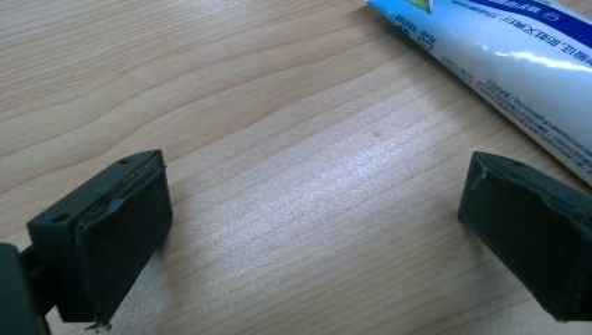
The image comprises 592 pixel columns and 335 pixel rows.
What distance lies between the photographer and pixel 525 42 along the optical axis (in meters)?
0.097

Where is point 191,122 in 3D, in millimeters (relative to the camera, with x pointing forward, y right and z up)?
(112, -38, 17)

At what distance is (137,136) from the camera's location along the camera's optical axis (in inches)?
4.28

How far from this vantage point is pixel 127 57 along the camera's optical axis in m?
0.122

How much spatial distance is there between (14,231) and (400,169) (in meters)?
0.128

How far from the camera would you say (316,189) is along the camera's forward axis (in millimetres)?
103

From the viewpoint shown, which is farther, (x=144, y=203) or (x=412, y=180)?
(x=412, y=180)

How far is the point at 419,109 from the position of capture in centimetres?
11.6

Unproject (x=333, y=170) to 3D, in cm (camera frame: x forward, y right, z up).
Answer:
(10.5, 1.3, -0.1)

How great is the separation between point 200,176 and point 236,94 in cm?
3.5

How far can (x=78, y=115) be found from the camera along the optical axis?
11.2cm

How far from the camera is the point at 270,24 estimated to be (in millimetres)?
131

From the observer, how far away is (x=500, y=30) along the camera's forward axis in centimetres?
10.1

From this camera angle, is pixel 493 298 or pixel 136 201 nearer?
pixel 136 201

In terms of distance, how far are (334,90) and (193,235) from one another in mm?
74

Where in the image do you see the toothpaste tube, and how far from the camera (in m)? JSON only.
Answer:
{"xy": [514, 66], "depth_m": 0.098}
